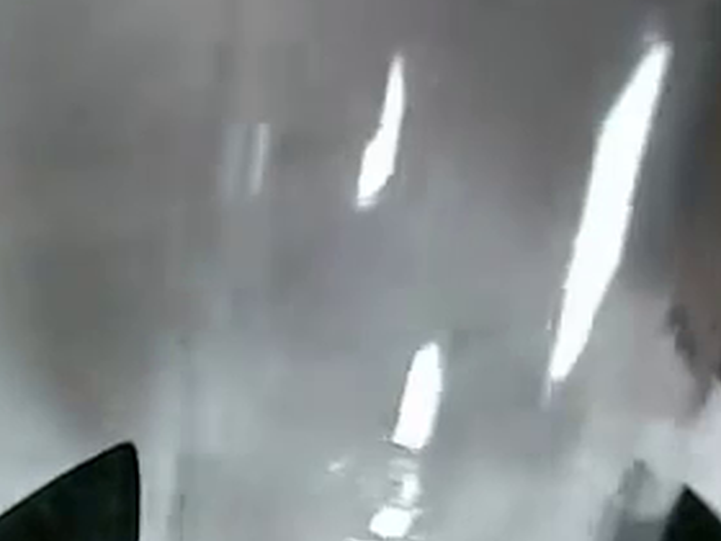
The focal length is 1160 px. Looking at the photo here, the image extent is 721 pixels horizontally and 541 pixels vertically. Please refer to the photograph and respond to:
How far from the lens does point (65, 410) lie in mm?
140

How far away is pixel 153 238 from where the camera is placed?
134 millimetres

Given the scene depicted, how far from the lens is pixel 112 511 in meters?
0.12

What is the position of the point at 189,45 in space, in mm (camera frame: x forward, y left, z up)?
(128, 19, 24)

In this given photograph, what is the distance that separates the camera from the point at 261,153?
13.2 cm

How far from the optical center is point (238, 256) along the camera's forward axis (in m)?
0.14

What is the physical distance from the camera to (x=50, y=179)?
13.1 centimetres

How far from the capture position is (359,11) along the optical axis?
0.420ft

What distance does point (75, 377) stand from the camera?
138 mm

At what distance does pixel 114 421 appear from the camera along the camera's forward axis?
141mm

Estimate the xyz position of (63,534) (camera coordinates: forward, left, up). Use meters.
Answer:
(0.114, 0.030, -0.027)

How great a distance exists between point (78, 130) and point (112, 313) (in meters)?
0.02

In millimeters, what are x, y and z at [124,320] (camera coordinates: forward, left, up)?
(137, 28, -6)
